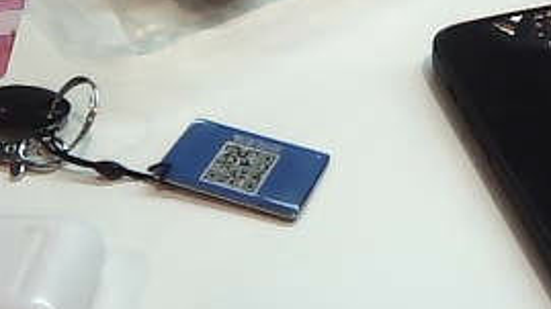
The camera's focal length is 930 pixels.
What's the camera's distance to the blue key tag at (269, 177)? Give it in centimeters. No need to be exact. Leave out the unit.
29
